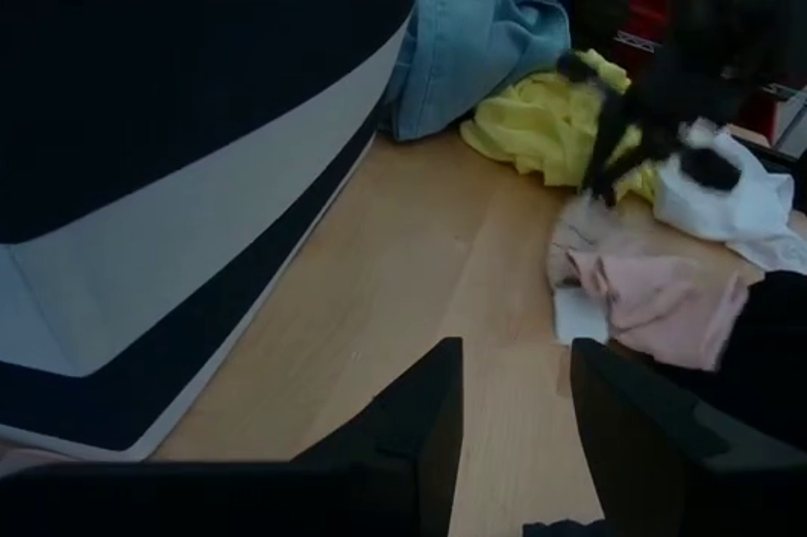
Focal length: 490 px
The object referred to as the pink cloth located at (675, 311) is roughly 10.7cm long.
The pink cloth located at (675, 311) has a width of 7.3cm.
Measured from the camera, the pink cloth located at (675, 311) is 35.5cm away.
